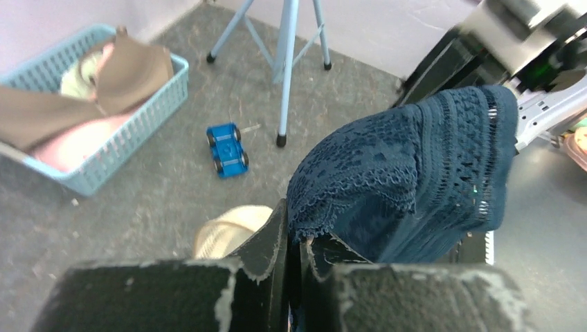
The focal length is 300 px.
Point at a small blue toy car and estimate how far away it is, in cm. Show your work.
Position in the image: (229, 155)
Edges: (222, 124), (234, 175)
Apparent size = sqrt((234 - 222)**2 + (175 - 124)**2) = 52 px
True size ~ 9.5 cm
Distance from the camera = focal length * true size / apparent size = 300 * 9.5 / 52 = 54.8 cm
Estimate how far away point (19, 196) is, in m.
0.452
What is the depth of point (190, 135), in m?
0.573
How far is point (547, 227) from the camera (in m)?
0.611
